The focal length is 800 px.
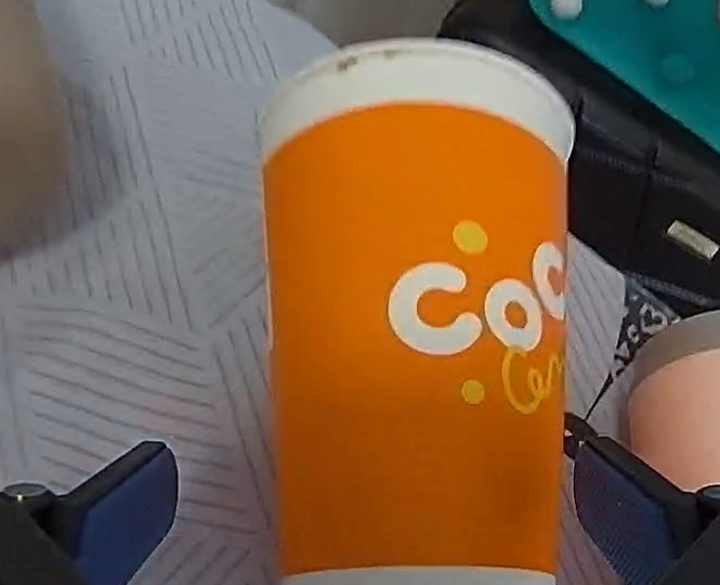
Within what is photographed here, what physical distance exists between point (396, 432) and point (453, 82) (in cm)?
7.3

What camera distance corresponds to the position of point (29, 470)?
19.0 cm

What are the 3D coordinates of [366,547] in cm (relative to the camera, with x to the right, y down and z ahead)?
(0.1, 4.5, 13.8)

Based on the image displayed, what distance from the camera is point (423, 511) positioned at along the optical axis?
0.138 m

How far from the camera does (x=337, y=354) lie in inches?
5.98

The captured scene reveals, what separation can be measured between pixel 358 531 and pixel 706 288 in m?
0.619

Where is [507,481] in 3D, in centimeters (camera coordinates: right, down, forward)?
(2.7, 3.4, 14.2)

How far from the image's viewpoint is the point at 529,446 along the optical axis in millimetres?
146

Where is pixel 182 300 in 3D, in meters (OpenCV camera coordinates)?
(-0.051, 0.002, 0.229)

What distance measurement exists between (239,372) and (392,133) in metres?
0.091

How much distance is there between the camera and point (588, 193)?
2.161 ft

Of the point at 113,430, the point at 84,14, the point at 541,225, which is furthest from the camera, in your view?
the point at 84,14

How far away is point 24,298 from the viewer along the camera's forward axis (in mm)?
215

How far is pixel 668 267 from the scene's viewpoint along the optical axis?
0.677 meters

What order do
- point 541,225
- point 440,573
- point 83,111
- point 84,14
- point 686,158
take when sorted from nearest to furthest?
1. point 440,573
2. point 541,225
3. point 83,111
4. point 84,14
5. point 686,158

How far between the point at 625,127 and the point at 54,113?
20.85 inches

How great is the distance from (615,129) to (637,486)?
1.857 ft

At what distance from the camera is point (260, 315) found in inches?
9.20

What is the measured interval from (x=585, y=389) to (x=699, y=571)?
0.184m

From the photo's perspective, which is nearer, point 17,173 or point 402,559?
point 402,559

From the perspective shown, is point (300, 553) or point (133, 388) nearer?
point (300, 553)

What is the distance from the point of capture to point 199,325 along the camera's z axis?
0.227 metres

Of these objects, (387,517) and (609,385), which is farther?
(609,385)
